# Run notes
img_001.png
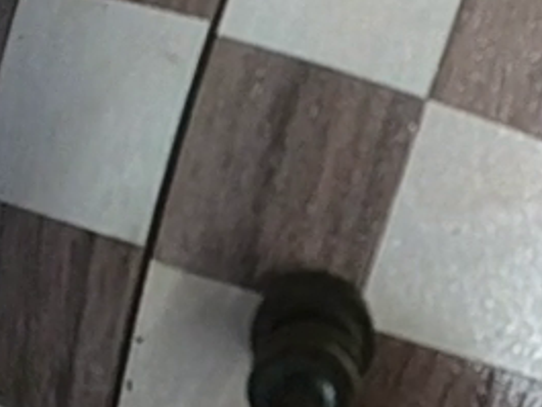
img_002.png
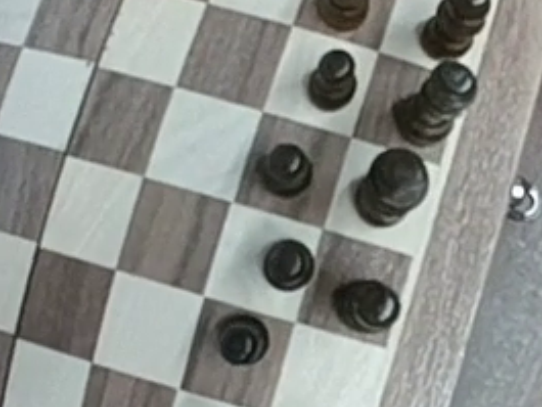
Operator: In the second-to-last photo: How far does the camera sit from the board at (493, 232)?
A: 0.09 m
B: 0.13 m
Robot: A
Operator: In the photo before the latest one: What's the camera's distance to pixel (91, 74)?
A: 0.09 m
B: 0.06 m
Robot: A
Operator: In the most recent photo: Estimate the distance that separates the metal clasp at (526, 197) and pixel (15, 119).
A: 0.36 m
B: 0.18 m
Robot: B
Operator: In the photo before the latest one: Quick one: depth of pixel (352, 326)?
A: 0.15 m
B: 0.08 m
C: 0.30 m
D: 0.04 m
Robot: B
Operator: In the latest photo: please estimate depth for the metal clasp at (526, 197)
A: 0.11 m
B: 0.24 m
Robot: B
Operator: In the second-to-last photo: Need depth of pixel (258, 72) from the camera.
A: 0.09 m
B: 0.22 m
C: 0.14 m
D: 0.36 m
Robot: A
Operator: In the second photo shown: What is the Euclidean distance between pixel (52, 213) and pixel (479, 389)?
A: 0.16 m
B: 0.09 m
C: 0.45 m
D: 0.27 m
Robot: A
